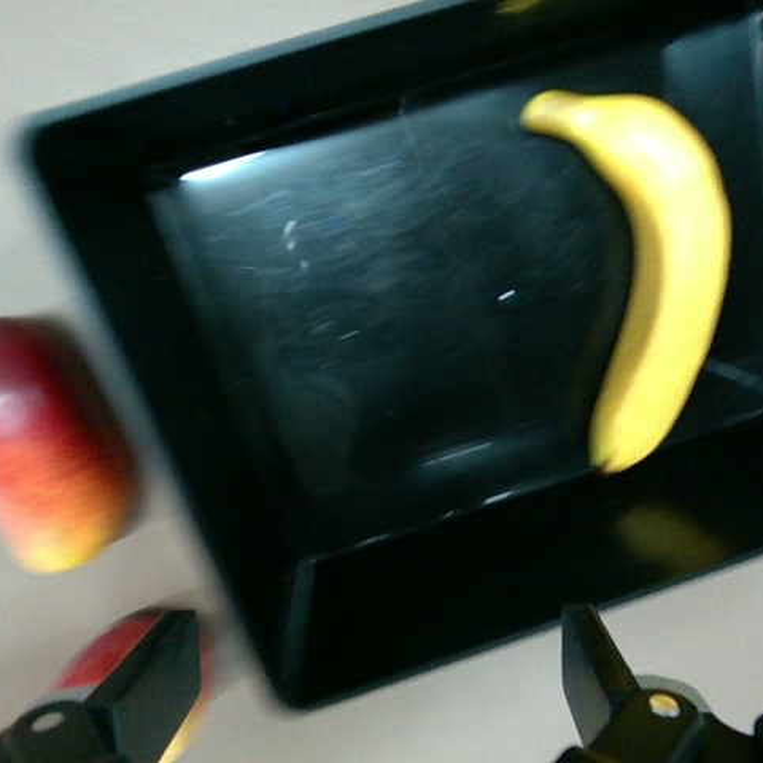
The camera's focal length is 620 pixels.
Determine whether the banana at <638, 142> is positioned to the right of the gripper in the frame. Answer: Yep.
